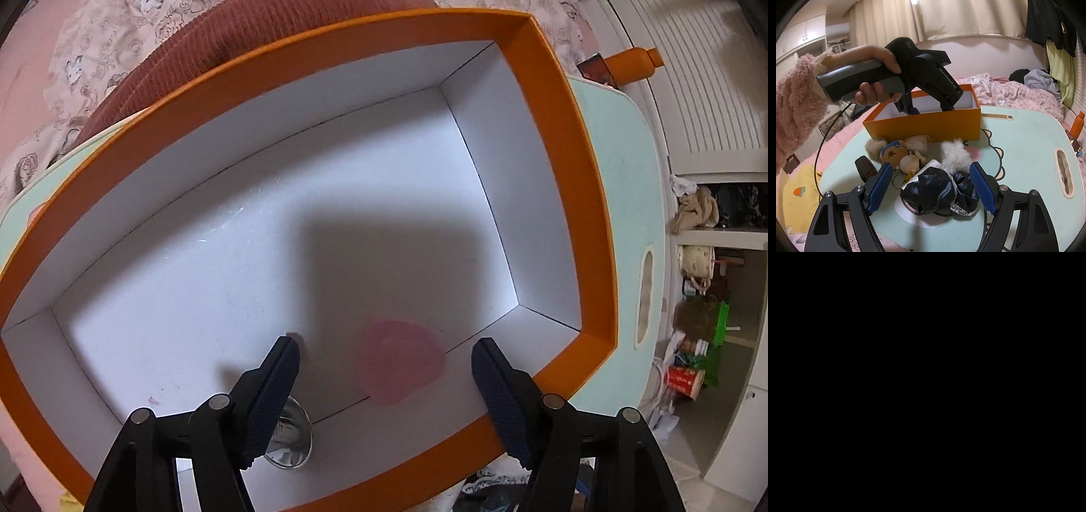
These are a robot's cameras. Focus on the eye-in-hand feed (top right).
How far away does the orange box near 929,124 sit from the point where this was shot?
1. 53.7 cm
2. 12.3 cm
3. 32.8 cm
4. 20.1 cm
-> 4. 20.1 cm
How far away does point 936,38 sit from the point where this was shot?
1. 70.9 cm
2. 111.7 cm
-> 2. 111.7 cm
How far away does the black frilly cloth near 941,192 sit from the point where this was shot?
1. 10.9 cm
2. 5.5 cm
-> 1. 10.9 cm
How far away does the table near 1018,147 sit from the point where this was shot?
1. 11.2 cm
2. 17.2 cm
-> 2. 17.2 cm
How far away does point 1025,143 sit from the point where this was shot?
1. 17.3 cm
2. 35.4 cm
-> 1. 17.3 cm
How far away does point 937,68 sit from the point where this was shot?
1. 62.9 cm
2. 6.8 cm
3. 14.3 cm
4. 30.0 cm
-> 3. 14.3 cm
